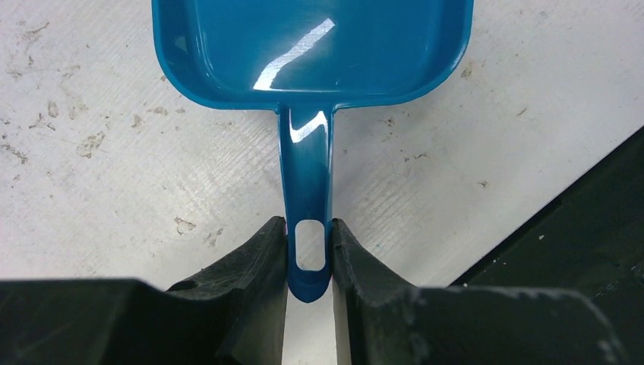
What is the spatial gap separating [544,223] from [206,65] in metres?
0.219

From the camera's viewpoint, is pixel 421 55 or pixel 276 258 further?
pixel 421 55

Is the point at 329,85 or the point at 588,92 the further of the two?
the point at 588,92

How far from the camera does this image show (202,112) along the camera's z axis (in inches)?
8.19

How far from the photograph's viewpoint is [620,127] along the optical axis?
7.95 inches

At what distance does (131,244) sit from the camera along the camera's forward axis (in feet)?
0.720

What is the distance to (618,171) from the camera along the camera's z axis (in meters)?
0.205

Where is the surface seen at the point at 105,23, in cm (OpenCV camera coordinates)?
(-13.4, -10.2, 20.3)

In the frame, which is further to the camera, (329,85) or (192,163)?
(192,163)

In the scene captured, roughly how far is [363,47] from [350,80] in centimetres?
1.4

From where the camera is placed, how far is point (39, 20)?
204 mm

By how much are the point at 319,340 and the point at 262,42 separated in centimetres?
18.8

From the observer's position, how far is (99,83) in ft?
0.680

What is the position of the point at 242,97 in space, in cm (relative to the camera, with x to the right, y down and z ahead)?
(-3.2, -3.7, 13.6)

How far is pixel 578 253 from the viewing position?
211 millimetres

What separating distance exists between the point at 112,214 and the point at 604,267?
0.325 metres

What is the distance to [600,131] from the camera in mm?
203
